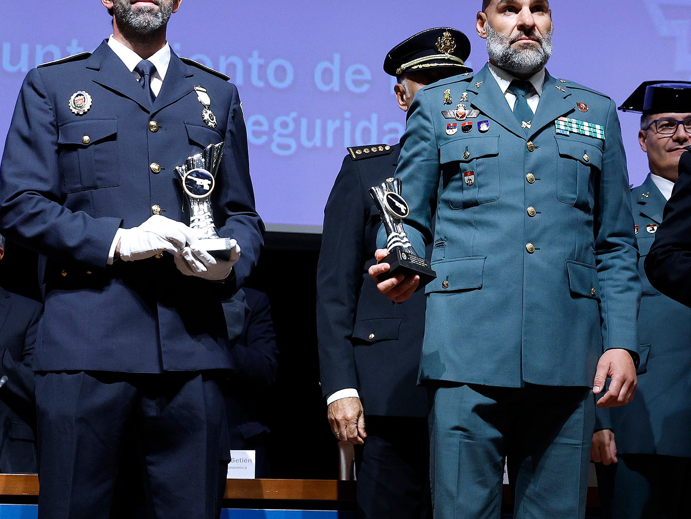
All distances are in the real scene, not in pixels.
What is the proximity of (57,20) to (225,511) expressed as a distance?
238 centimetres

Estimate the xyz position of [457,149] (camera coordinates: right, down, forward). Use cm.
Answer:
(24, -23, 281)

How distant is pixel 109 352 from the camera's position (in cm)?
267

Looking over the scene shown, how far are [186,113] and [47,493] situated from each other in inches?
32.8

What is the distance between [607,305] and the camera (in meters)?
2.79

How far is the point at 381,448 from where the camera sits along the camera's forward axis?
10.3 feet

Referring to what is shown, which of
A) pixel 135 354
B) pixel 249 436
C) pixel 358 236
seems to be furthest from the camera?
pixel 249 436

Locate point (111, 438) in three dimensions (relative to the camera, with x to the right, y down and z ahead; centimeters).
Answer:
(-46, 36, 267)

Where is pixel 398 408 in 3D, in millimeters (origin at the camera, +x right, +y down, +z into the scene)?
(125, 349, 3088)

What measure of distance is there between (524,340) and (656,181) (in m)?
1.09

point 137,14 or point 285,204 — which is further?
point 285,204

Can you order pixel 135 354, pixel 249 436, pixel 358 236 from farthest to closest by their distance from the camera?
1. pixel 249 436
2. pixel 358 236
3. pixel 135 354

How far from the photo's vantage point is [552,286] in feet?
8.93

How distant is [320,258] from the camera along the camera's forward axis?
3.29 m

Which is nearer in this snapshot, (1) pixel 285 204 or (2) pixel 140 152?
(2) pixel 140 152

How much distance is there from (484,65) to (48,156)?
37.5 inches

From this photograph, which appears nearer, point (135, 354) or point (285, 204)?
point (135, 354)

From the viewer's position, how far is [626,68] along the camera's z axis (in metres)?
5.10

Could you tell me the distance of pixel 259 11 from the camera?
5.08 m

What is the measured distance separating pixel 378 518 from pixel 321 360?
40cm

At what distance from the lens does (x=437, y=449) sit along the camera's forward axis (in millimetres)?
2686

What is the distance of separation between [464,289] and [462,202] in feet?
0.66

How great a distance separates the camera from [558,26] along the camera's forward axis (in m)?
5.11
